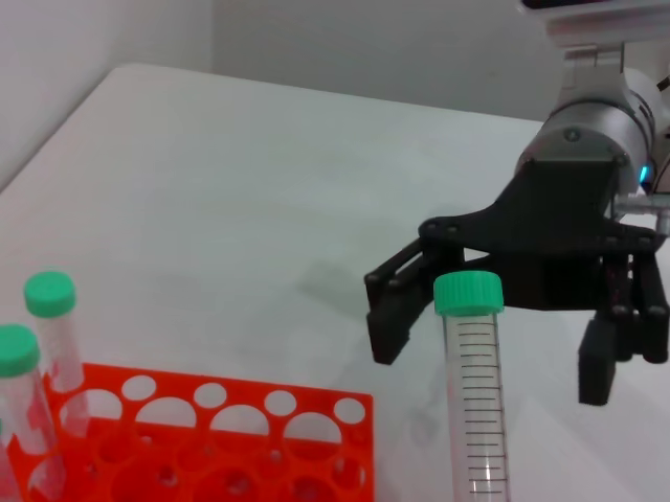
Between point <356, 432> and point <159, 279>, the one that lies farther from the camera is point <159, 279>.
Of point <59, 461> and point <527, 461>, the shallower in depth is point <59, 461>.
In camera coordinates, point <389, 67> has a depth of 1.13 m.
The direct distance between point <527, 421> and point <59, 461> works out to 0.30 m.
